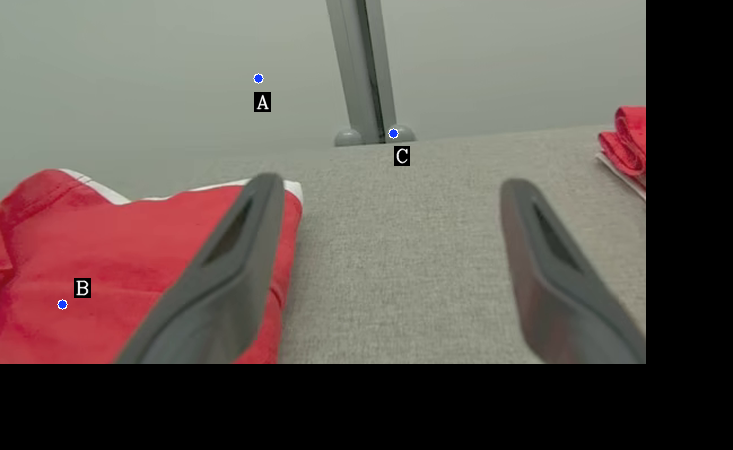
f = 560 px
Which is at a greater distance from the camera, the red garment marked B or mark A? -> mark A
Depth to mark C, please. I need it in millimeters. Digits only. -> 731
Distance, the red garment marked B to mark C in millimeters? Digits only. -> 541
